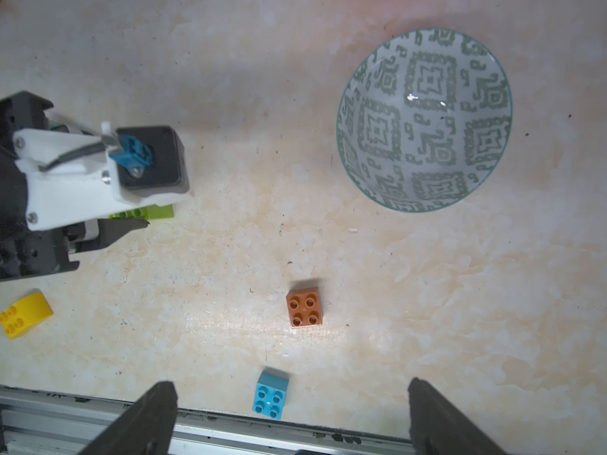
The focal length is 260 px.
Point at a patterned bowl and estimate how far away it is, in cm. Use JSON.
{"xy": [424, 118], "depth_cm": 21.0}
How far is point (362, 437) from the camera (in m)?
0.273
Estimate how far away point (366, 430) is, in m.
0.270
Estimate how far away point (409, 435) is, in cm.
26.2
